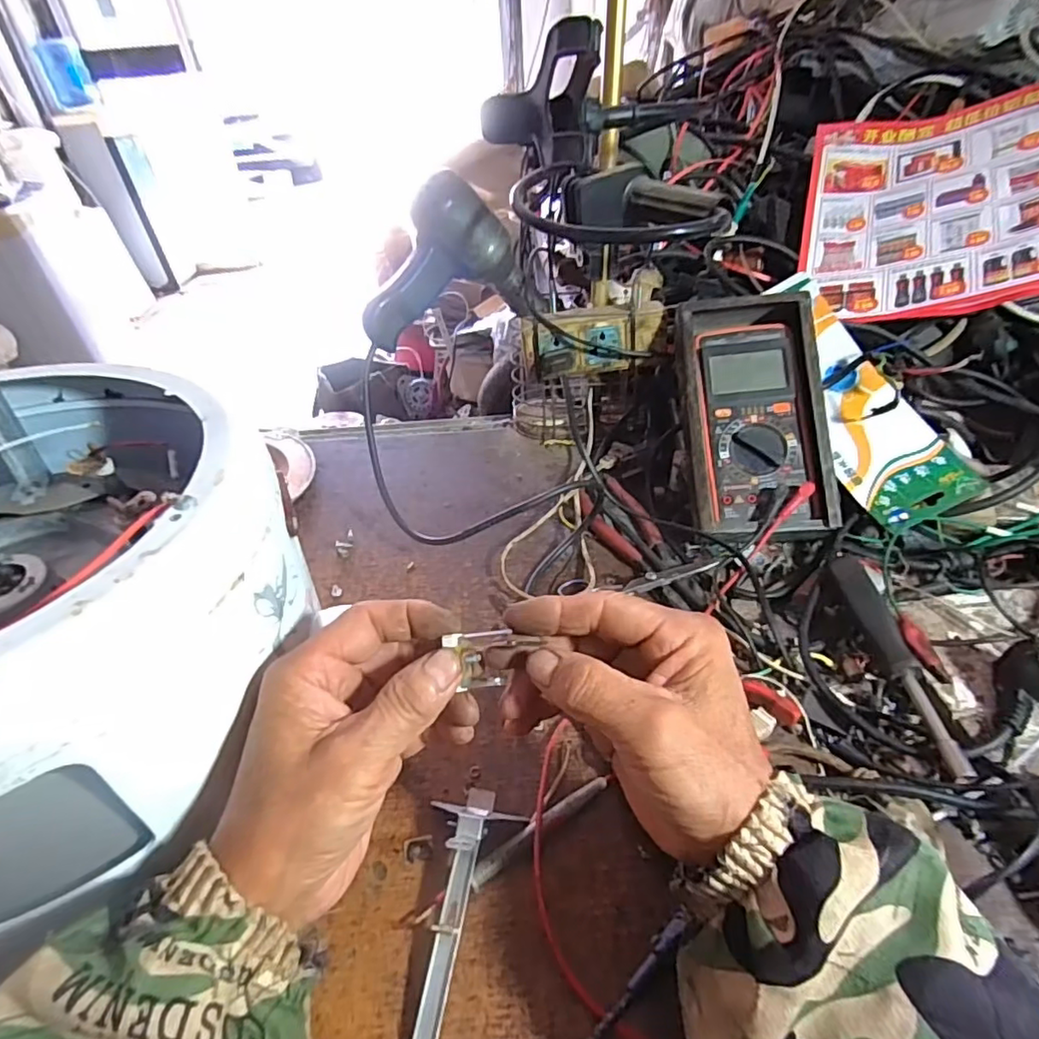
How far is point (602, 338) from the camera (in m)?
0.523
